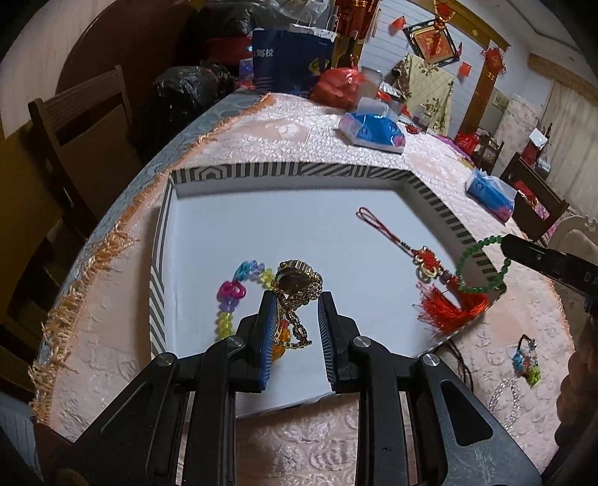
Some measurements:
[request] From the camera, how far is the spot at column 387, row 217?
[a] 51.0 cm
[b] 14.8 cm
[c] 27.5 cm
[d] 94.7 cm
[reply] [c]
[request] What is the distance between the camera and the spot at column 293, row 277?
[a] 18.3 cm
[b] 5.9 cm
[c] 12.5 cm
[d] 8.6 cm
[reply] [c]
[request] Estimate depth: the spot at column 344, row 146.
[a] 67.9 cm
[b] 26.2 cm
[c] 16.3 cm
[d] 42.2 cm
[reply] [d]
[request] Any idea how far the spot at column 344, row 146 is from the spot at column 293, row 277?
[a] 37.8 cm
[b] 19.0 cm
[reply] [a]
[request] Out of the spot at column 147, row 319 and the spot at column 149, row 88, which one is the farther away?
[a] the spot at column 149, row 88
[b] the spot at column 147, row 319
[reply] [a]
